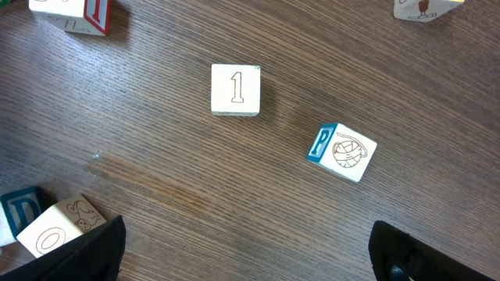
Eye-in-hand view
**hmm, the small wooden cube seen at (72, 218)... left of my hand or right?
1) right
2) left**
2)

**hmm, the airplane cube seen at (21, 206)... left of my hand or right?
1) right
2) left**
2)

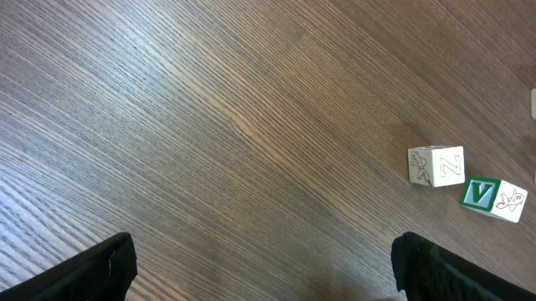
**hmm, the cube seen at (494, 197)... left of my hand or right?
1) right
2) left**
1)

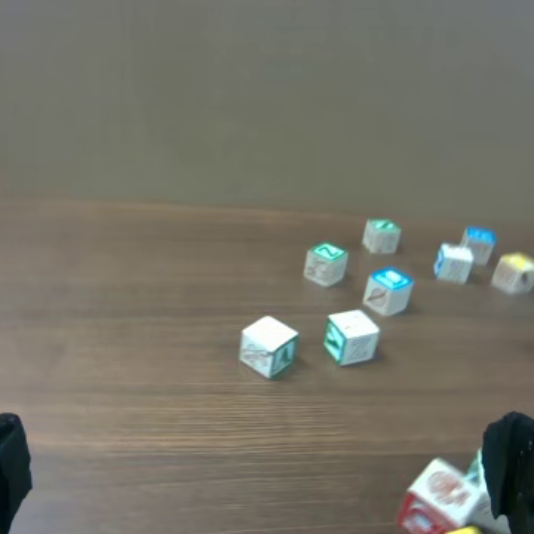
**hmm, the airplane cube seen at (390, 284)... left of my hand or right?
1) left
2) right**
2)

